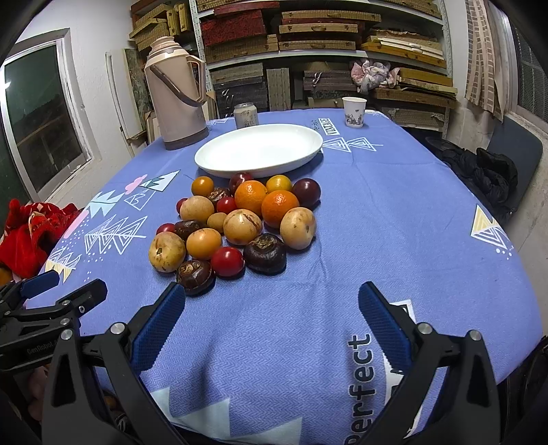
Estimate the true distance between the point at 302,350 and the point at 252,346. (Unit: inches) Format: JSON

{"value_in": 1.6}

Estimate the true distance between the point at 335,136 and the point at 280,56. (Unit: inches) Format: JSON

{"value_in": 44.6}

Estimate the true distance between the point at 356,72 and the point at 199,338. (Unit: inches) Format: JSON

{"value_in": 64.2}

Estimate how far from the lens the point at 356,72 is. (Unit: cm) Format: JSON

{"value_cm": 108.7}

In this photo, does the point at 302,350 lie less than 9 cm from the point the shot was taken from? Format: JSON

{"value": false}

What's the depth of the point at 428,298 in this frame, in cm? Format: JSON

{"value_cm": 15.4}

